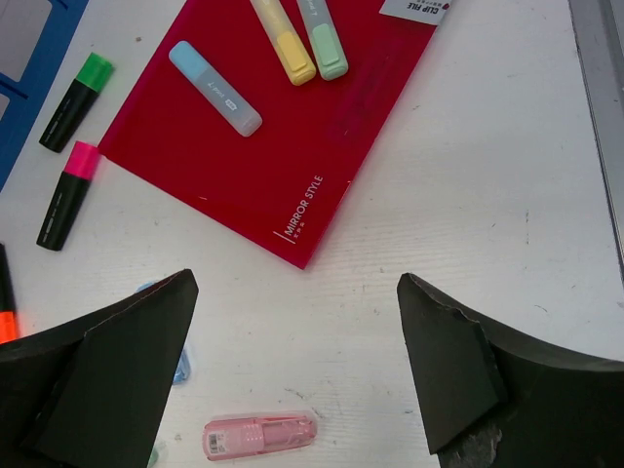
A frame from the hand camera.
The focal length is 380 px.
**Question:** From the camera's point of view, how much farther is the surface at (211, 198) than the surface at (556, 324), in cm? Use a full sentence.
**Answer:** Compared with the surface at (556, 324), the surface at (211, 198) is farther from the lens by 7.4 cm.

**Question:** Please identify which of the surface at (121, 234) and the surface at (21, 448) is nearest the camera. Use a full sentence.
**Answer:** In the depth comparison of the surface at (121, 234) and the surface at (21, 448), the closer one is the surface at (21, 448).

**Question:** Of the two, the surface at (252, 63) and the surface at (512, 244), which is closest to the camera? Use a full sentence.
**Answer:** Between the surface at (252, 63) and the surface at (512, 244), the lens is nearest to the surface at (512, 244).

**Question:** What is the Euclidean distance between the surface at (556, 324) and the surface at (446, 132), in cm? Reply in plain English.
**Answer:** Straight-line distance, the surface at (556, 324) to the surface at (446, 132): 16.1 cm.

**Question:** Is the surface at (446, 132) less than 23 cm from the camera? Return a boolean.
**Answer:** false

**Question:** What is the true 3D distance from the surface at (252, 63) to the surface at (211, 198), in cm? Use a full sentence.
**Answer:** distance from the surface at (252, 63) to the surface at (211, 198) is roughly 13.0 cm

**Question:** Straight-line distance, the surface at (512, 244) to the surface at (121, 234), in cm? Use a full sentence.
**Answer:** The estimated distance from the surface at (121, 234) to the surface at (512, 244) is 32.7 cm.

